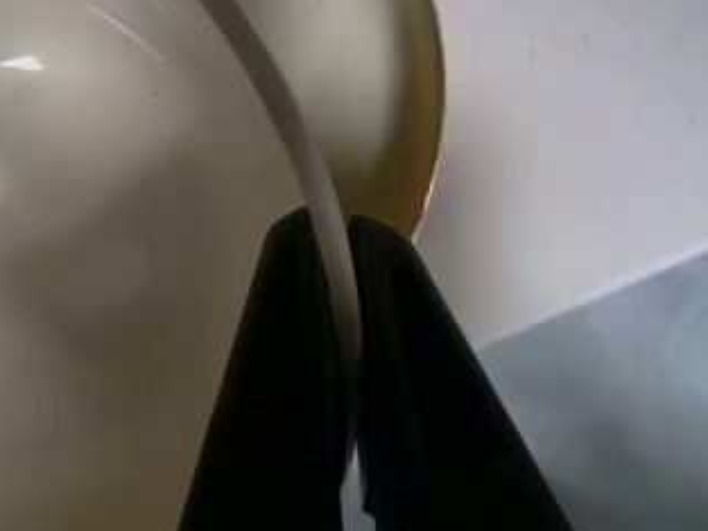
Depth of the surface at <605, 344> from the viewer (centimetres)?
approximately 56.4 centimetres
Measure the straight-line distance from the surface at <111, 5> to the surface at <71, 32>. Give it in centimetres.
approximately 1.1 centimetres
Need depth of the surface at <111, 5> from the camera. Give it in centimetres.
approximately 13.6 centimetres
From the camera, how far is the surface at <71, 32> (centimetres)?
approximately 14.1 centimetres
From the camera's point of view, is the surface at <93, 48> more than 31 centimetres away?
no
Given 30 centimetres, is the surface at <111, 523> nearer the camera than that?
yes
